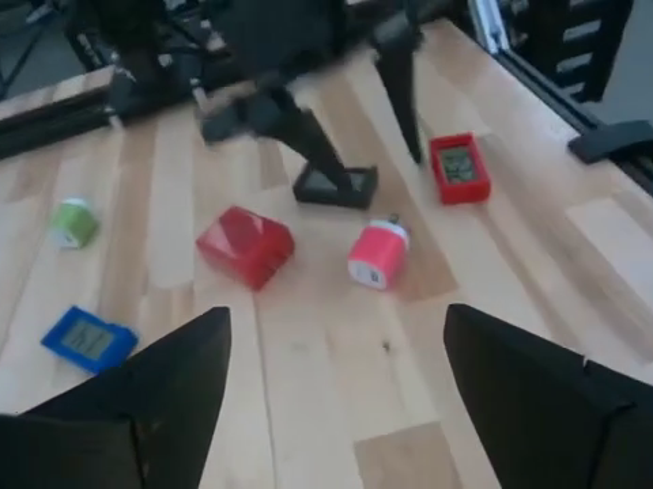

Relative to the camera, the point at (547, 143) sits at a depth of 14.3 inches.
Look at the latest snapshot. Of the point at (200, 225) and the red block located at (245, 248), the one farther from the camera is the point at (200, 225).
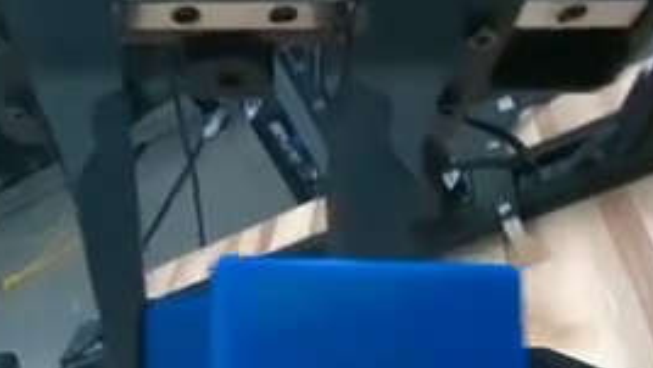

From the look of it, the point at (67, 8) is 5.4 inches from the camera.
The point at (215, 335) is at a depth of 3.2 inches.
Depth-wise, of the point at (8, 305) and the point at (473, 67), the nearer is the point at (473, 67).
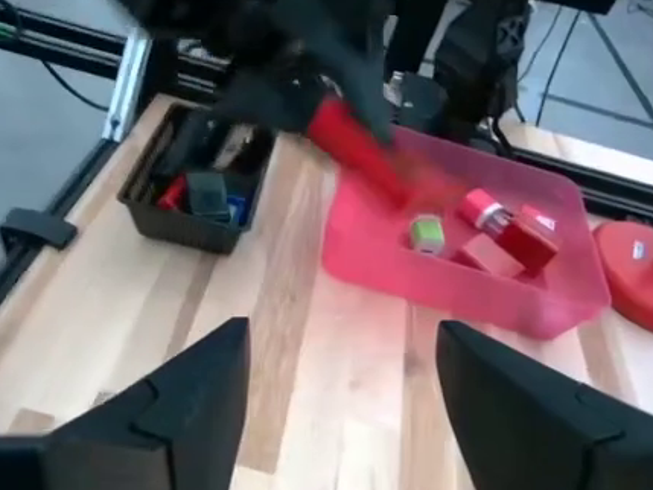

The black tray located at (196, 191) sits 16.8 inches from the camera.
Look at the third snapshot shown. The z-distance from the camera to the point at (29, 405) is 12.4 inches.
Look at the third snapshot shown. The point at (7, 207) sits 57.9 inches from the camera.
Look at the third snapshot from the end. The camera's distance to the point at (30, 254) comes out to 15.9 inches.
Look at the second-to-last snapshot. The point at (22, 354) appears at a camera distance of 127.7 inches.
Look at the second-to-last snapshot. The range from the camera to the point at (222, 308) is 3.2 inches.
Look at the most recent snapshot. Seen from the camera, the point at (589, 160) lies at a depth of 28.3 inches.
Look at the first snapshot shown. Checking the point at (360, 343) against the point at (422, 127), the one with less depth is the point at (360, 343).
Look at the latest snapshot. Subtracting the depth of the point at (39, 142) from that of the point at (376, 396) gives -51.6 inches.
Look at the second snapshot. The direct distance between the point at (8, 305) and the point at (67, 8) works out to 164.0 inches.
